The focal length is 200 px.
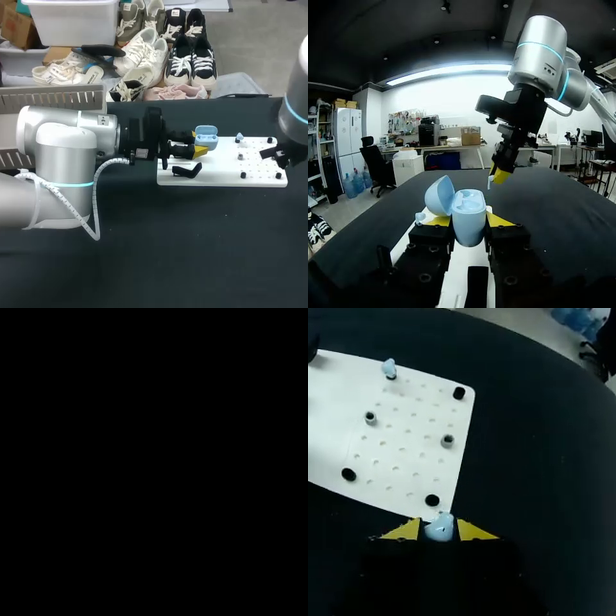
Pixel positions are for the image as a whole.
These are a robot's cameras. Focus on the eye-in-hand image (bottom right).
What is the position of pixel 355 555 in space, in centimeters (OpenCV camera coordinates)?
(-9.8, 9.2, 15.9)

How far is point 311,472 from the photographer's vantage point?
0.156 meters

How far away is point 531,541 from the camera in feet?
0.699

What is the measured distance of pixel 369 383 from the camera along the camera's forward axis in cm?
19.5

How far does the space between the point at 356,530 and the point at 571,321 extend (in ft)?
9.691

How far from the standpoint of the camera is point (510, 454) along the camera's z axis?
0.233 m

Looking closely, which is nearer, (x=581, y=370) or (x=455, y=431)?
(x=455, y=431)

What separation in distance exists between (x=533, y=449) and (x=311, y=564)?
11.26 inches

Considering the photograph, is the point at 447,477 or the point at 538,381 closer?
the point at 447,477

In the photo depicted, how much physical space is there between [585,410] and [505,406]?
178 millimetres

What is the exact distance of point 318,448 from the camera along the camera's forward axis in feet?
0.534

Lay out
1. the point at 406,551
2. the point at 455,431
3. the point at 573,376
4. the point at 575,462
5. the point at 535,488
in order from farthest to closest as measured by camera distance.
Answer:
the point at 573,376, the point at 575,462, the point at 535,488, the point at 455,431, the point at 406,551

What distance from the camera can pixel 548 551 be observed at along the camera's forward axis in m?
0.216

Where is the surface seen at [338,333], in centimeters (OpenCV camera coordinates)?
(-17.8, -18.7, 20.9)

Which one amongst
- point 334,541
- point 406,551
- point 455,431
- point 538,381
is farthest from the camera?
point 538,381

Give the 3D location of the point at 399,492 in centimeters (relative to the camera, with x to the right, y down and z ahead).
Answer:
(-5.7, 2.9, 17.8)

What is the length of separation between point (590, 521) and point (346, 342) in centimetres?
43.4

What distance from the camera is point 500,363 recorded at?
0.273 m

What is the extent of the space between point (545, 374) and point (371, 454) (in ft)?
0.964

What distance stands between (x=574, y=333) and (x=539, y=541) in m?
2.903

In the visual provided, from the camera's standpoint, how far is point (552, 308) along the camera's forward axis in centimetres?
207.4

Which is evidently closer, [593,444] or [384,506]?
[384,506]

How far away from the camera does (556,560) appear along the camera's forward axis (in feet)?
0.710
